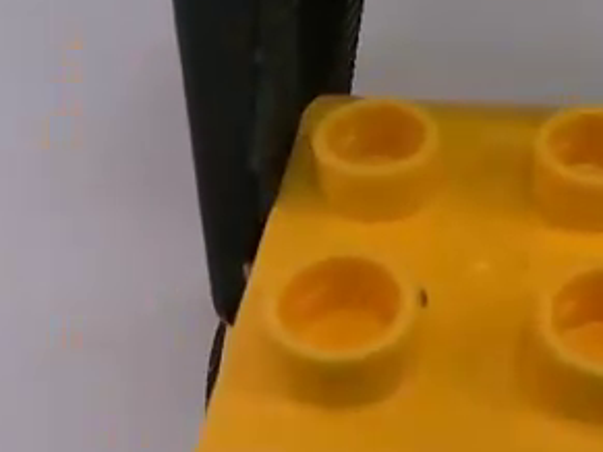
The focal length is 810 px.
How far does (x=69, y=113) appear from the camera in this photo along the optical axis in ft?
0.596

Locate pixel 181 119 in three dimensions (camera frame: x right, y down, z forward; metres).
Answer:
(-0.024, -0.022, 0.176)

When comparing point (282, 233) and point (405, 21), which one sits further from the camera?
point (405, 21)

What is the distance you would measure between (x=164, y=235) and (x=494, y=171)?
96mm

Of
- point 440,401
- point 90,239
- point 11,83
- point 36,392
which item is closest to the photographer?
point 440,401

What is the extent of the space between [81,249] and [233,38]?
9.6 cm

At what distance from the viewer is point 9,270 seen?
0.150 m

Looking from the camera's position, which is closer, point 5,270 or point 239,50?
point 239,50

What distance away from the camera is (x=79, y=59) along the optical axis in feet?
0.643

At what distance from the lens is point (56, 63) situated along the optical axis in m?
0.195

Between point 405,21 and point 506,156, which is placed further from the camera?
point 405,21

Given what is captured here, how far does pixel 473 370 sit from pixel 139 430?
0.082 m

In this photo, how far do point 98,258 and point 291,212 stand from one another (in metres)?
0.094

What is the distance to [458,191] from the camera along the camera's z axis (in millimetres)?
63

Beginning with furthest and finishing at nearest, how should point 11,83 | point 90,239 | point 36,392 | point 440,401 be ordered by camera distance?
point 11,83
point 90,239
point 36,392
point 440,401

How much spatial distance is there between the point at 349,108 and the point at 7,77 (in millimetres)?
146

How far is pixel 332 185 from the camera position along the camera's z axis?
0.204 ft

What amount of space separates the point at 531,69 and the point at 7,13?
0.127m

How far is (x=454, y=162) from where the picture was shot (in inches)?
2.60

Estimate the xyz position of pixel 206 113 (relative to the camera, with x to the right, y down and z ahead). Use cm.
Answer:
(-0.7, -0.9, 6.6)

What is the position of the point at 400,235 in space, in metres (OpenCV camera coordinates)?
(0.008, 0.001, 0.061)

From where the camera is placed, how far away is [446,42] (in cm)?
18.6

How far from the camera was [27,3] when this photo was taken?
0.216 meters
